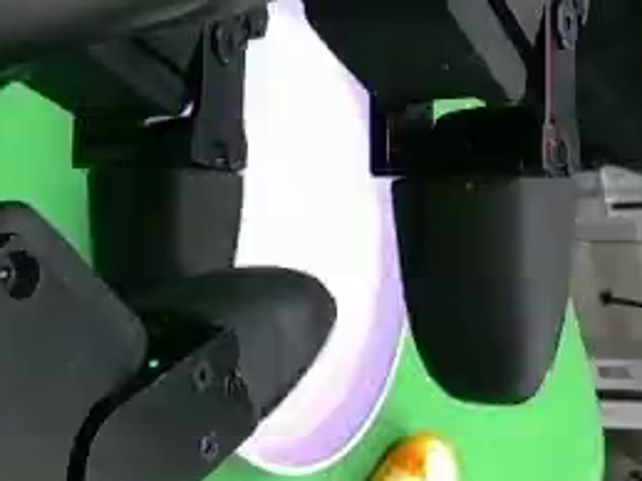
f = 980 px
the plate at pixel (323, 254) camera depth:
448 mm
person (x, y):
No person in view
